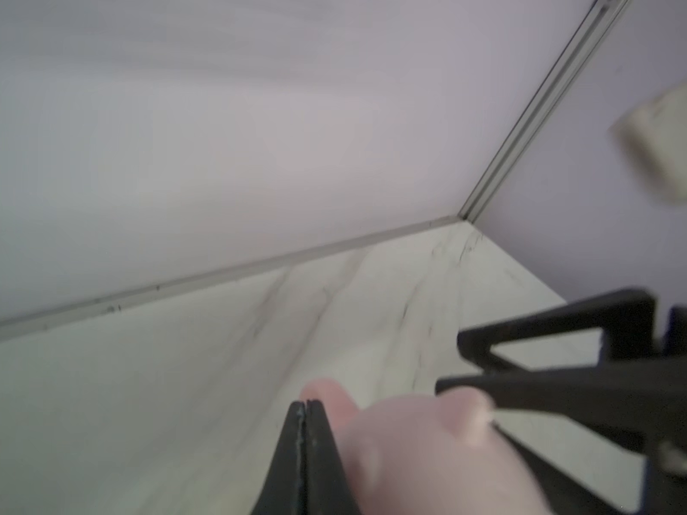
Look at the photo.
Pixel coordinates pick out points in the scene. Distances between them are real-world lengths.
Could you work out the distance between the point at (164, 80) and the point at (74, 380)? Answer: 23.1 cm
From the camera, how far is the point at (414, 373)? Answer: 32.7 cm
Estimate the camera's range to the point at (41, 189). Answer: 19.1 cm
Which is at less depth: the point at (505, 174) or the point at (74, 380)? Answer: The point at (74, 380)
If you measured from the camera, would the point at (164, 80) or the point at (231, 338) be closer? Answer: The point at (164, 80)
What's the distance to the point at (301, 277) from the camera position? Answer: 36.9 cm
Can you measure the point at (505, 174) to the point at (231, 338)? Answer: 58.7 cm
